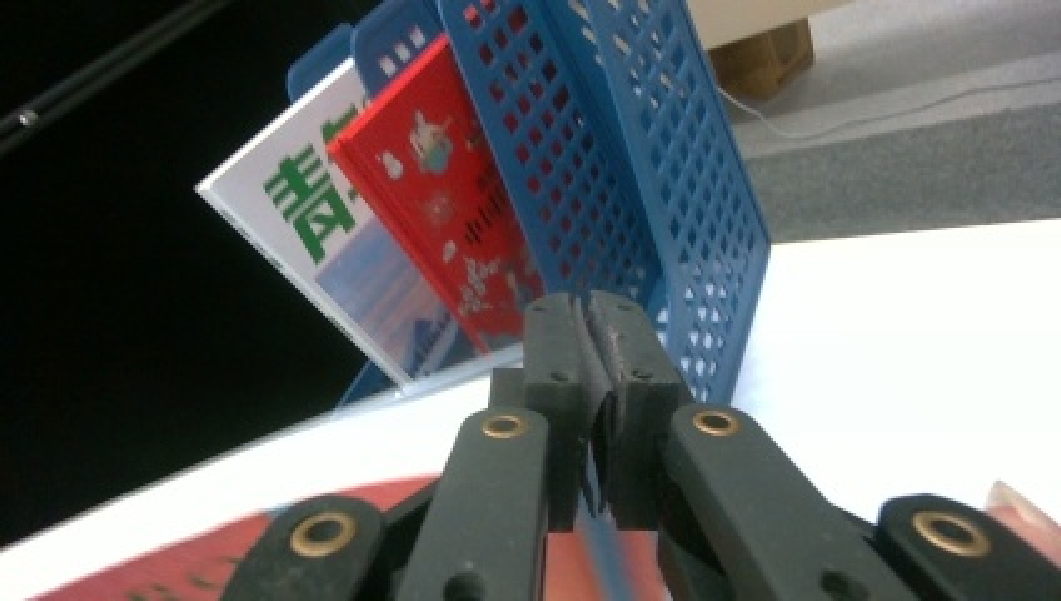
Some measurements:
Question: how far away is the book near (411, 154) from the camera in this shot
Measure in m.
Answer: ~0.282 metres.

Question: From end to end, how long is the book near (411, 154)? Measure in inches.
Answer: ~6.3 inches.

